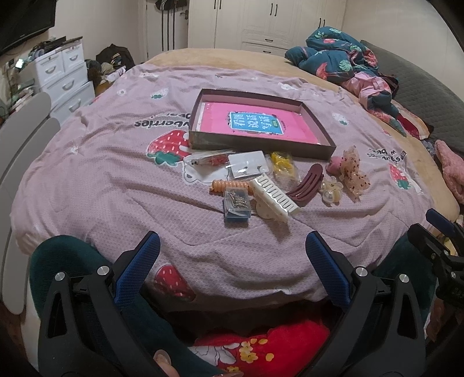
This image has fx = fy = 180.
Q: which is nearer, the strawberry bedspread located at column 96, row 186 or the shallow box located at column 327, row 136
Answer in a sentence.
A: The strawberry bedspread is in front.
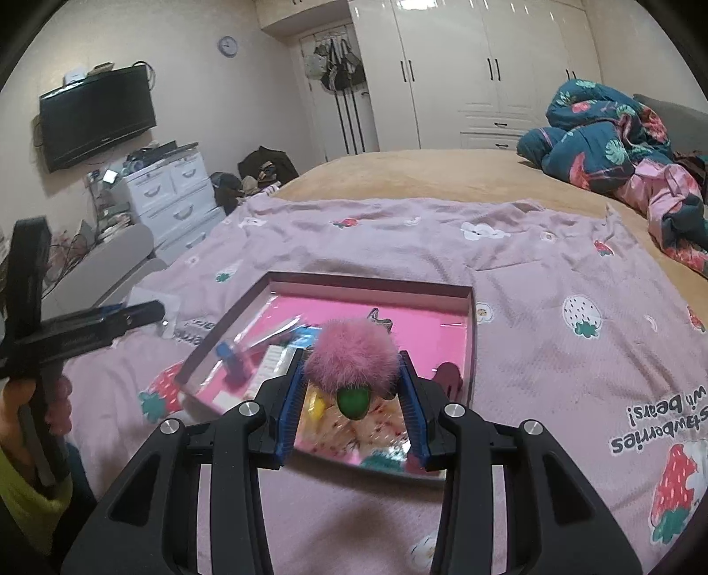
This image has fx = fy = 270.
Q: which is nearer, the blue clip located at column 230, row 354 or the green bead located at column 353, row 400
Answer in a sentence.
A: The green bead is in front.
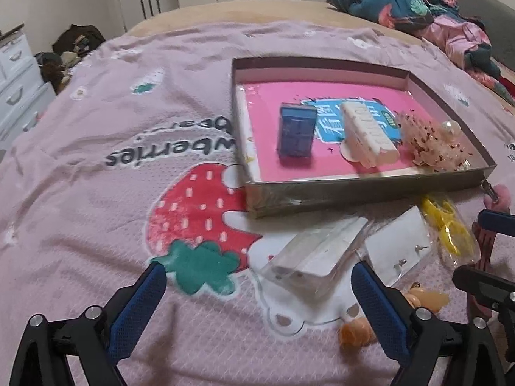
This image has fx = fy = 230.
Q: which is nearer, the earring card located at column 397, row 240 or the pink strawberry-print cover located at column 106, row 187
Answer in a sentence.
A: The earring card is in front.
